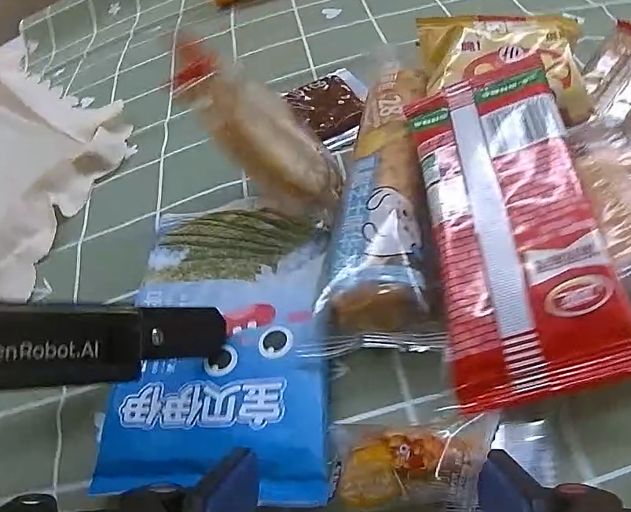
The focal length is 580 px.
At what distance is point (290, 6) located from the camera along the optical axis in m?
0.442

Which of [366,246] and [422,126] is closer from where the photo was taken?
[366,246]

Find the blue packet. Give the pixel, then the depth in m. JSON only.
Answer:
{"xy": [218, 411], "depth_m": 0.205}

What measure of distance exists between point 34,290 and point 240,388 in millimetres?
164

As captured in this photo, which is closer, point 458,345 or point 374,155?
point 458,345

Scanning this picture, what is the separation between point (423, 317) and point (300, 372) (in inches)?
1.92

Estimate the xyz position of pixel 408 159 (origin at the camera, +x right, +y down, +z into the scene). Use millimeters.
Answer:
(39, -41, 244)

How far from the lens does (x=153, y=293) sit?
0.821 feet

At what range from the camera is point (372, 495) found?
0.557 ft

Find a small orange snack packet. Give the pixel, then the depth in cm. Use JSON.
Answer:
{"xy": [405, 460], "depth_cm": 16.7}

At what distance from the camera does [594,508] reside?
3.12 inches

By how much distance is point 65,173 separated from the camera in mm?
357

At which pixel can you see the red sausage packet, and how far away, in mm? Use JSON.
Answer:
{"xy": [515, 247], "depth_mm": 192}

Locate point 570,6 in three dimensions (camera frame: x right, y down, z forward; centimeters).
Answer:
(17.0, -17.7, 35.3)

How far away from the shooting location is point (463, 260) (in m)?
0.202

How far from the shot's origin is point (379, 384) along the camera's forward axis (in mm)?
211

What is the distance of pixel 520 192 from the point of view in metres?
0.202

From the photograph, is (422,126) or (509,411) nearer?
(509,411)

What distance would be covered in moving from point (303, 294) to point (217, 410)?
57 millimetres

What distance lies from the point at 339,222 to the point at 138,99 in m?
0.245
